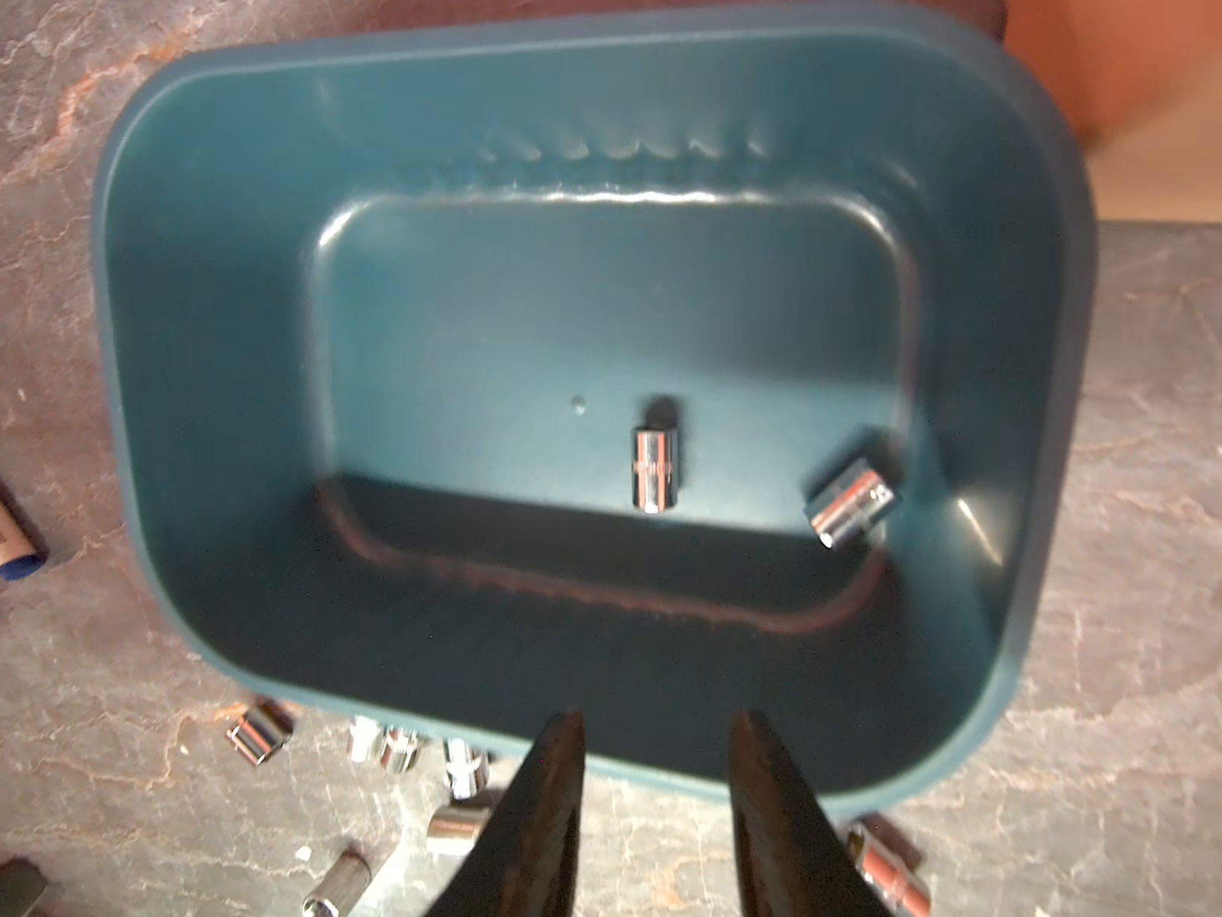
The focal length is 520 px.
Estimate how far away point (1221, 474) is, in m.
0.15
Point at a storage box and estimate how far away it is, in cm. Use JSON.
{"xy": [184, 333], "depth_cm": 16.4}
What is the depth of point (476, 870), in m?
0.06
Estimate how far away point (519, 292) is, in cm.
18.4
